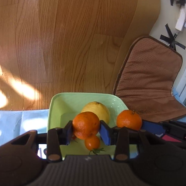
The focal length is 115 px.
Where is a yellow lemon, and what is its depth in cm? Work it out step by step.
Pixel: (99, 109)
Endpoints: (85, 105), (110, 115)
Span in the image = sqrt((110 - 85)^2 + (115 - 105)^2) = 27 px
Physical span ≈ 5.7 cm
Distance = focal length * physical span / span in the image = 115 * 5.7 / 27 = 24.3 cm
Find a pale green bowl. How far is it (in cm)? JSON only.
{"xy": [79, 93], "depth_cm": 27.9}
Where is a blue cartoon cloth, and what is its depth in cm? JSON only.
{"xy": [0, 126], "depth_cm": 20.1}
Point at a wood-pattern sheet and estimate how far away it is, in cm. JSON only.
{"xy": [54, 44], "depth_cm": 23.0}
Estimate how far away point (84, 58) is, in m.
0.284
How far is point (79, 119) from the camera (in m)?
0.134
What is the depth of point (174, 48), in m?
0.340
